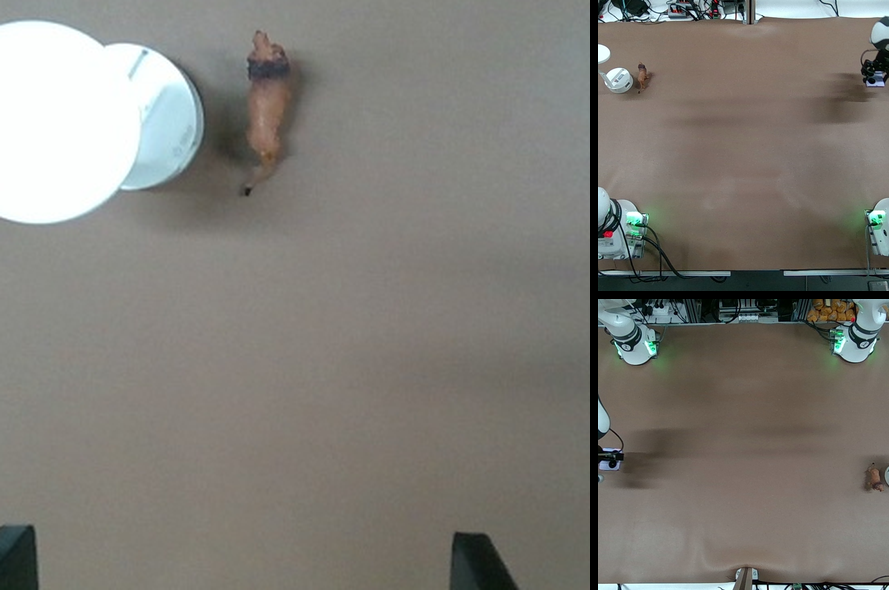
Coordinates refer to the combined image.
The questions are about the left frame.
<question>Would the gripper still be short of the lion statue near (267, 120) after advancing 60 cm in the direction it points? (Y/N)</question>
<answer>N</answer>
